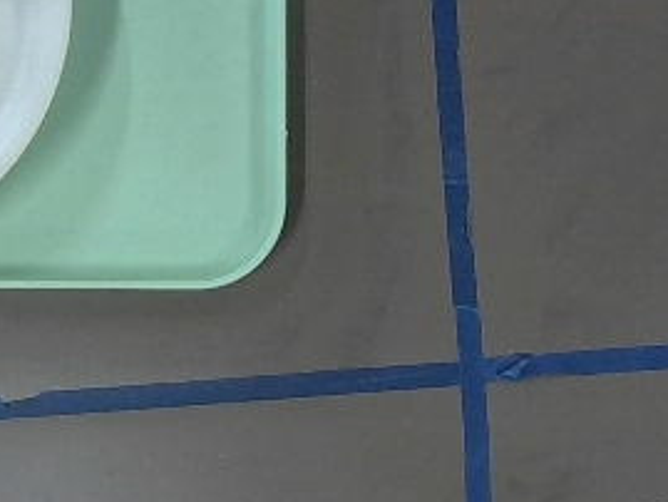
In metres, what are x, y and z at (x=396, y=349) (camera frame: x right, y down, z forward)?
(0.025, 0.040, 0.468)

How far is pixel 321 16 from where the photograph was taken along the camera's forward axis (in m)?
0.47

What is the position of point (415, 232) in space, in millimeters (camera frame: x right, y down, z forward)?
(33, -7, 470)

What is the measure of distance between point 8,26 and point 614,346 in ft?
0.90

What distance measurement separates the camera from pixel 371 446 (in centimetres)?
46.7

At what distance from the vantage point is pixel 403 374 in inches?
18.43

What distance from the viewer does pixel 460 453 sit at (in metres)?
0.47

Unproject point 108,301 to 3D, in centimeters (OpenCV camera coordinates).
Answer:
(-9.1, 2.1, 46.7)

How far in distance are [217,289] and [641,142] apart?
18.2 centimetres

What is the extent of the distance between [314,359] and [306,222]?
0.06m

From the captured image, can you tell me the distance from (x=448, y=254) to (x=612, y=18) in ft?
0.38

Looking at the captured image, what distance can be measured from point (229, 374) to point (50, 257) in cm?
8.6

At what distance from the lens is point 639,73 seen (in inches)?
18.64

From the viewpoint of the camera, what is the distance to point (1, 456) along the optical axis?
1.522ft

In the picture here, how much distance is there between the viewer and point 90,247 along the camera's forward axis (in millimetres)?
466

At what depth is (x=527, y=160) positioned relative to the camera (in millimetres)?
472

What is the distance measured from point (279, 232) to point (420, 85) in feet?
0.27

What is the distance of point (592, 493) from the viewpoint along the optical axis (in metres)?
0.47
